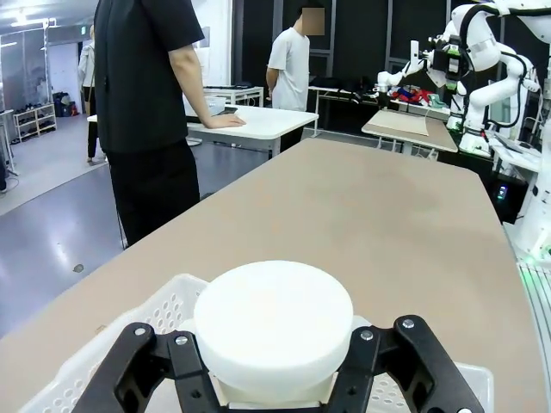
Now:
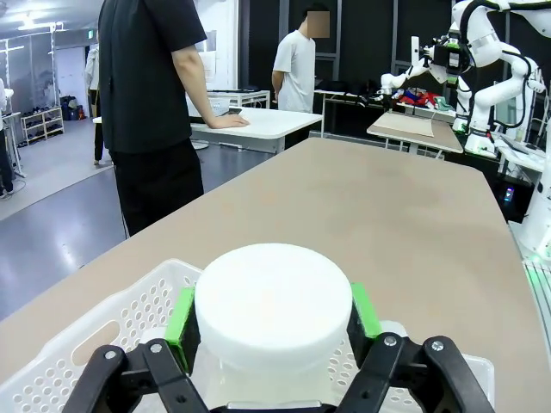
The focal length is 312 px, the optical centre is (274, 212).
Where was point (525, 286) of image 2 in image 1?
[520, 292]
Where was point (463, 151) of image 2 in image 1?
[458, 150]
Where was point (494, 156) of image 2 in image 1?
[488, 155]
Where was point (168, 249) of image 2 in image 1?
[172, 258]
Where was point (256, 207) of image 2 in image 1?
[257, 213]
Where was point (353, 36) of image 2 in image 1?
[347, 33]
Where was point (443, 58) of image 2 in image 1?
[443, 64]
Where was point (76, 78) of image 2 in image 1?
[68, 74]
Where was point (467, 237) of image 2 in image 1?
[463, 242]
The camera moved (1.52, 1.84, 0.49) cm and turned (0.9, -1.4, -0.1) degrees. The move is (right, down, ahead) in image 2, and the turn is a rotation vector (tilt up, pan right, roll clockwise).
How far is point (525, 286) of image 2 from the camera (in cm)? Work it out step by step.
In image 1: (520, 292)
Lens distortion: too large to triangulate
Estimated depth: about 34.0 cm
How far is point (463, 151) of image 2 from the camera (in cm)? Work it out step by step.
In image 1: (458, 150)
Lens distortion: too large to triangulate
Estimated depth: about 161.4 cm
